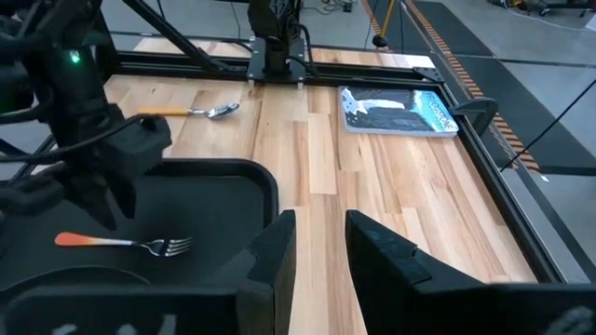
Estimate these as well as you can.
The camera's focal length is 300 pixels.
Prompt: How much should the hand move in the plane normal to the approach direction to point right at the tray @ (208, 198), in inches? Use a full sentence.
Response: The alignment correction needed for the tray @ (208, 198) in gripper coordinates is 5.5 inches left and 5.4 inches down.

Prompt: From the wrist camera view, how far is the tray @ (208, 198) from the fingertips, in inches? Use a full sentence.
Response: The separation between the fingertips and the tray @ (208, 198) measures 14.0 inches.

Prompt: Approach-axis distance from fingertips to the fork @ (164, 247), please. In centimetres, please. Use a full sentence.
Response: In the gripper's forward direction, the gap from the tips to the fork @ (164, 247) measures 22.2 centimetres.

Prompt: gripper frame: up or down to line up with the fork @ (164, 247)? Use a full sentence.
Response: To aim directly at the fork @ (164, 247), the end effector must shift, in its own frame, down.

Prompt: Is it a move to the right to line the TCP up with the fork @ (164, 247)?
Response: No

